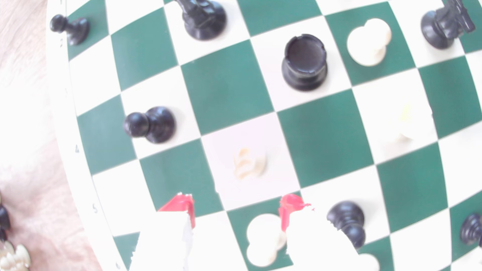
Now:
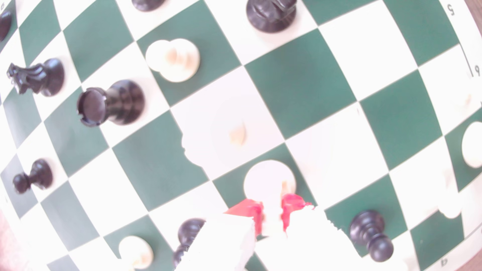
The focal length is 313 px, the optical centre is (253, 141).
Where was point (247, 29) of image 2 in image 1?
[420, 40]
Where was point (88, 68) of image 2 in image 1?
[262, 25]
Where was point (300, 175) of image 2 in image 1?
[441, 172]
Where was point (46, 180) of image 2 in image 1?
[165, 132]
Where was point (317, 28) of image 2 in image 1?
[464, 55]
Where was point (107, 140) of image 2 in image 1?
[272, 102]
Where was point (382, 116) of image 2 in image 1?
out of view
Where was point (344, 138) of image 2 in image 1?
[472, 147]
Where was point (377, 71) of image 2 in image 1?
out of view
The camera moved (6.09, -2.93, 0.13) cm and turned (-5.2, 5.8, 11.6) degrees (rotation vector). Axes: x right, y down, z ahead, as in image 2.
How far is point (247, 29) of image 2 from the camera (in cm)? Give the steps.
Match in image 1: (420, 40)
Lens distortion: too large to triangulate
Depth ≈ 12.7 cm
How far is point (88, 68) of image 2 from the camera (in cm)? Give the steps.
Match in image 1: (262, 25)
Lens distortion: too large to triangulate
Depth ≈ 13.1 cm
